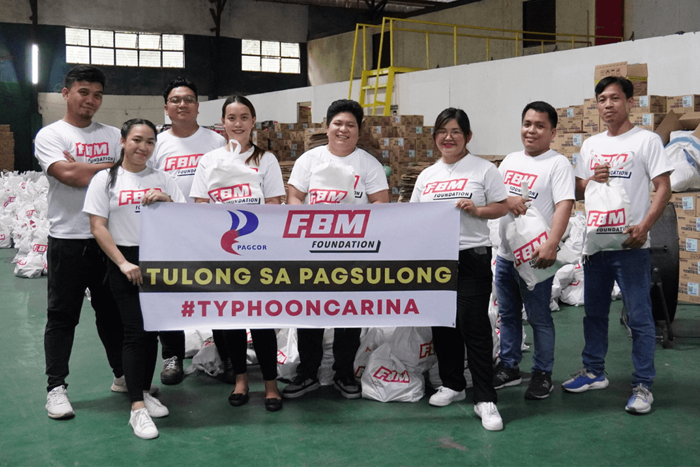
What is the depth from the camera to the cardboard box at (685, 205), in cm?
612.9
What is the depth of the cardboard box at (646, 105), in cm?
714.1
